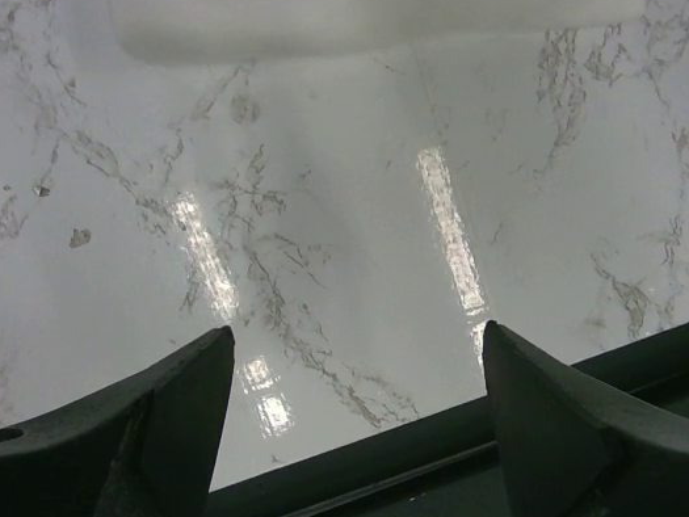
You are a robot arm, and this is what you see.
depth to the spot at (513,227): 24.4 cm
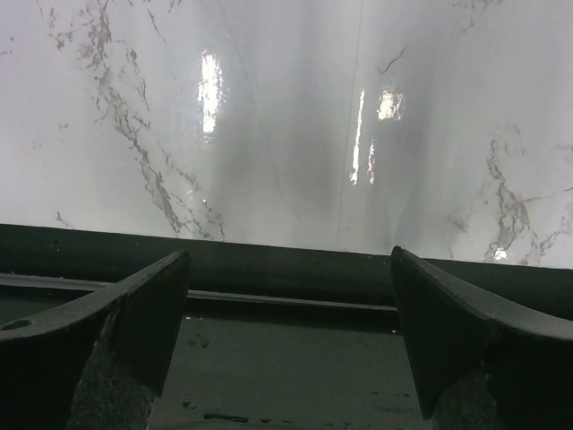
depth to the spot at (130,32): 13.0 cm
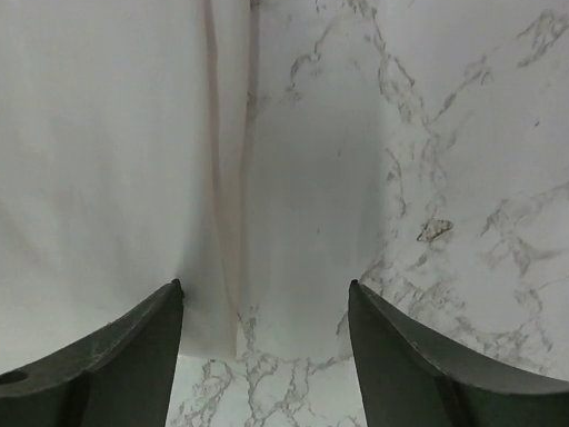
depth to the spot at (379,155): 15.4 cm
